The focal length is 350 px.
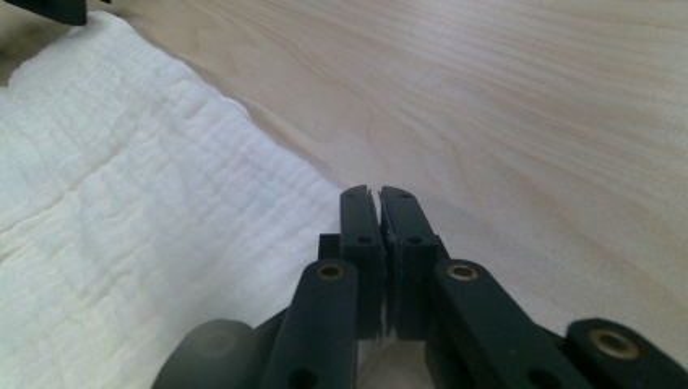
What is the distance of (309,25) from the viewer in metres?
0.18

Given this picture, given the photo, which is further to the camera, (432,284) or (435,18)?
(435,18)

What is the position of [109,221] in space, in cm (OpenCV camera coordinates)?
(-8.9, 1.0, 13.4)

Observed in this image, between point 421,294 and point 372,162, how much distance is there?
0.07 meters

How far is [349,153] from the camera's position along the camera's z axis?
0.13 m

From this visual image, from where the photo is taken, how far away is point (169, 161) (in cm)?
14.8

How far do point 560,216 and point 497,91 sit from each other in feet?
0.18

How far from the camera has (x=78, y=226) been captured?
13.9 centimetres

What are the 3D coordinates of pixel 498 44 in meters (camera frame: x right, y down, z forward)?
(0.065, -0.062, 0.146)

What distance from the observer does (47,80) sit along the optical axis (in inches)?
8.67

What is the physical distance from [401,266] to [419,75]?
0.10 meters

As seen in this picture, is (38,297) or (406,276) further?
(38,297)

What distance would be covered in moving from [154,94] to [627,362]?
201 mm

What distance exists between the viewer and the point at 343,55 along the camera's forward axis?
0.17m

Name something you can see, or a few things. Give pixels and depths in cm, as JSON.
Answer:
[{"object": "cloth", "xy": [120, 203], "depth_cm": 14.0}]

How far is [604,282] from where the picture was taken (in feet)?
0.30

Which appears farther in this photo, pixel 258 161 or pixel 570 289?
pixel 258 161

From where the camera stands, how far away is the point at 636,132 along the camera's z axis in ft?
0.37
